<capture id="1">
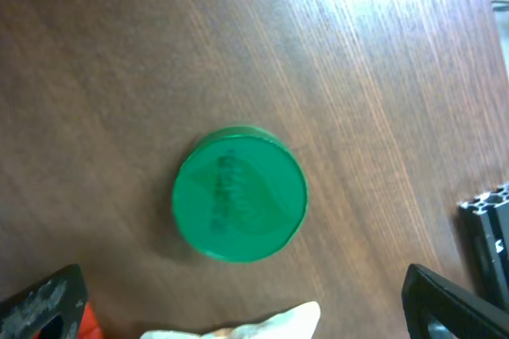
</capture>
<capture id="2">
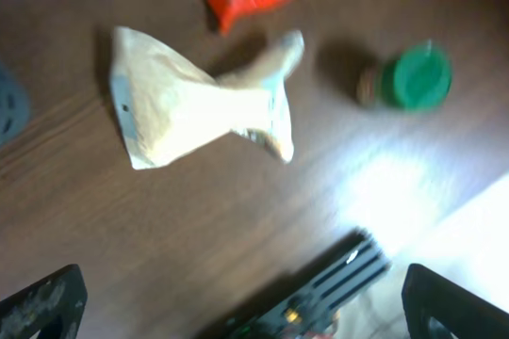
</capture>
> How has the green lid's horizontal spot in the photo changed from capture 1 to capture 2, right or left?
Right
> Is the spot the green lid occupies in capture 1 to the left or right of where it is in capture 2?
Left
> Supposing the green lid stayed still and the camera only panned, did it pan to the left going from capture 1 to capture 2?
Yes
